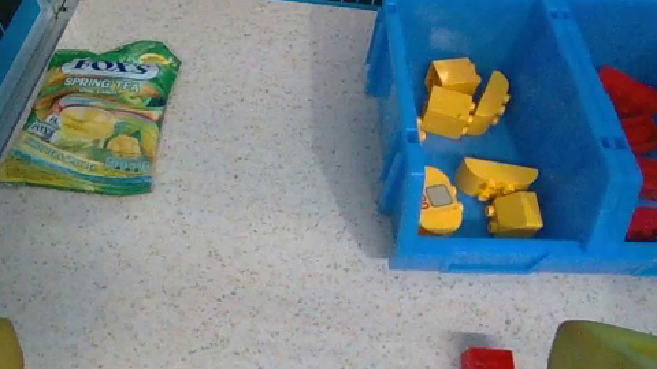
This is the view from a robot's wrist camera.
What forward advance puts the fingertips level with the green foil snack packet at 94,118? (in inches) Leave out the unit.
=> 14.8
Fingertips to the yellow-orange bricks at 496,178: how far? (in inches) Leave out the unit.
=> 16.0
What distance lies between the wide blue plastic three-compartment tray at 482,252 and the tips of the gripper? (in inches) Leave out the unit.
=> 13.4
